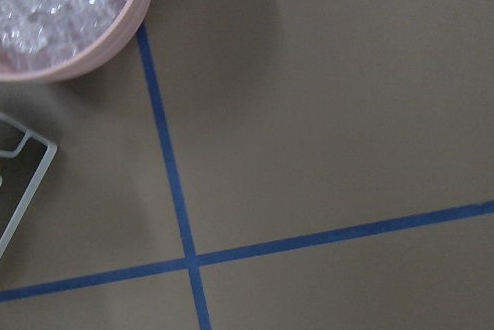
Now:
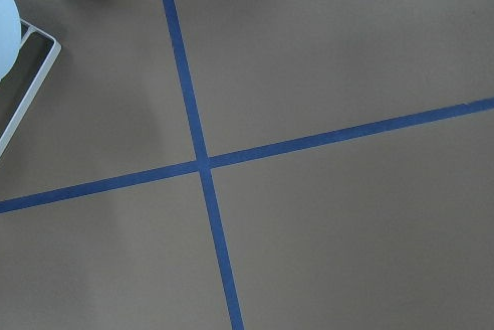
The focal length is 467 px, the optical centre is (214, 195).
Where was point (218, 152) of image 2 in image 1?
[206, 250]
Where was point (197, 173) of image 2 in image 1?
[186, 270]
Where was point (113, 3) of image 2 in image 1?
[106, 101]
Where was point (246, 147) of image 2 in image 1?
[234, 245]
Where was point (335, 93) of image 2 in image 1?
[328, 191]
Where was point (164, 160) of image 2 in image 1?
[153, 256]
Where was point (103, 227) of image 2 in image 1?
[97, 320]
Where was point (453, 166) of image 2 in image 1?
[459, 272]
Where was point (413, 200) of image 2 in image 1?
[412, 307]
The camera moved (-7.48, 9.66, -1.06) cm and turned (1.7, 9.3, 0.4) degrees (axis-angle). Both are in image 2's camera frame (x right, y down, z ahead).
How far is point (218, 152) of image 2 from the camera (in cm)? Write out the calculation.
Same point in image 1: (206, 250)
Lens distortion: small
Corrected for the turn = (206, 250) rotated by (-1.7, -9.3, -0.4) degrees = (130, 265)
Parallax in y = 265 - 152 = 113 px
Pixels from centre = 265 - 195 = 70 px
Depth = (focal length * move down - pixels from centre * move ahead) / parallax = (467 * 9.66 - 70 * (-1.06)) / 113 = (4511.22 - (-74.2)) / 113 = 4585.42 / 113 = 40.6 cm
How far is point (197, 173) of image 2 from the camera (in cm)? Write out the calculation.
Same point in image 1: (186, 270)
Lens distortion: small
Corrected for the turn = (186, 270) rotated by (-1.7, -9.3, -0.4) degrees = (109, 287)
Parallax in y = 287 - 173 = 114 px
Pixels from centre = 287 - 195 = 92 px
Depth = (focal length * move down - pixels from centre * move ahead) / parallax = (467 * 9.66 - 92 * (-1.06)) / 114 = (4511.22 - (-97.52)) / 114 = 4608.74 / 114 = 40.4 cm
